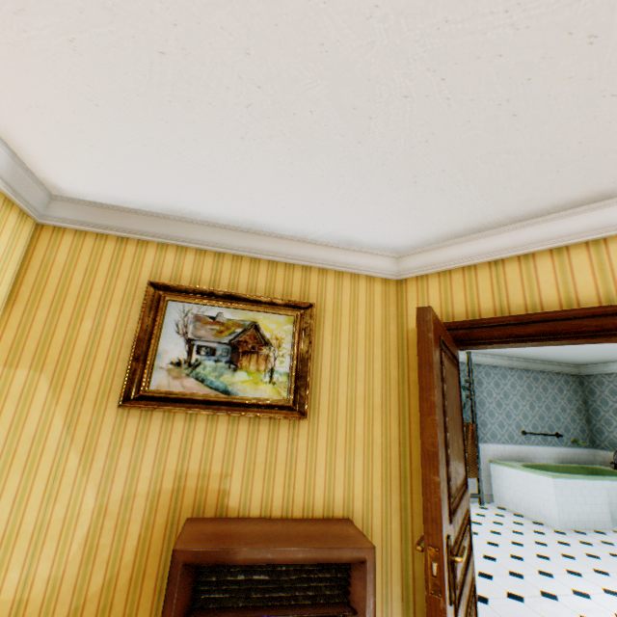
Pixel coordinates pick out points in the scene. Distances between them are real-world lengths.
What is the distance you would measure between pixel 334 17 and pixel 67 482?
305cm

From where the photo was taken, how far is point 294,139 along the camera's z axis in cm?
183

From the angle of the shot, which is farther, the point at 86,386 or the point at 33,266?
the point at 33,266

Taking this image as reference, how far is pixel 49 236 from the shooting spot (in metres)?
2.51

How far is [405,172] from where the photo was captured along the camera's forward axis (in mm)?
2016

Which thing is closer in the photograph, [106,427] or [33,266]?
[106,427]

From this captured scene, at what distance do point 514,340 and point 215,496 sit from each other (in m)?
2.48

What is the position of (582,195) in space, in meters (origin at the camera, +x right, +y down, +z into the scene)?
(1.87, -0.77, 2.10)

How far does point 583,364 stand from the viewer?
7945 millimetres

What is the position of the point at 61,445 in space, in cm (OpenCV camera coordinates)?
(-172, 95, 214)

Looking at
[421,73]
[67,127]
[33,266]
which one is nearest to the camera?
[421,73]

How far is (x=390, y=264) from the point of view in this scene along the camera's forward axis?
10.0ft

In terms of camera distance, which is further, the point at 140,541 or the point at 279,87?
the point at 140,541

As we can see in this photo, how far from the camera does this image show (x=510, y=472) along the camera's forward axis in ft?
20.7

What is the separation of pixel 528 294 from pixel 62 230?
3.75 meters

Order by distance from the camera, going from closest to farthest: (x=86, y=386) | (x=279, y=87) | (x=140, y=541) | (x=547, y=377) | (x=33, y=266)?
(x=279, y=87) < (x=140, y=541) < (x=86, y=386) < (x=33, y=266) < (x=547, y=377)

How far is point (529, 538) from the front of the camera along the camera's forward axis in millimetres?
4750

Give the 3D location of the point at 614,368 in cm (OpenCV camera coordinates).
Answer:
(723, 142, 729)

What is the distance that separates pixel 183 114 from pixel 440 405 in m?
2.09

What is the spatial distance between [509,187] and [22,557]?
3.96 meters

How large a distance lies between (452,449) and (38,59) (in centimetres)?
293

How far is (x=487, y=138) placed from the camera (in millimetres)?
1730

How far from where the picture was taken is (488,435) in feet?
23.1
